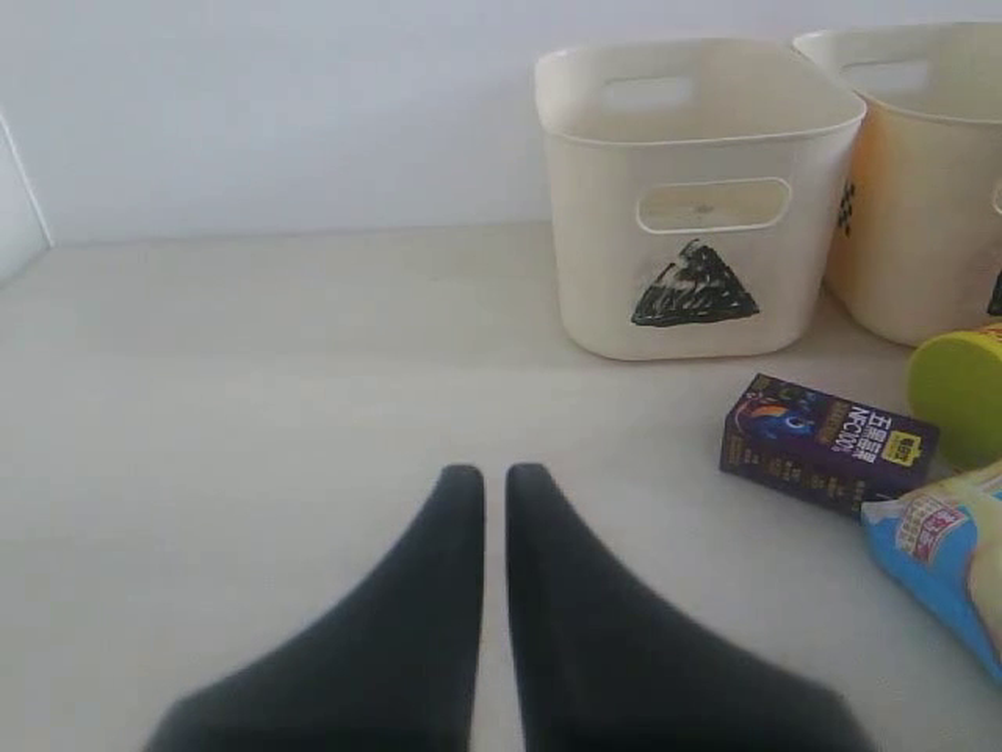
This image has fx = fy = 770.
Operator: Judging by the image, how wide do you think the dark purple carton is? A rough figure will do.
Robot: In reality, the dark purple carton is 5 centimetres wide.
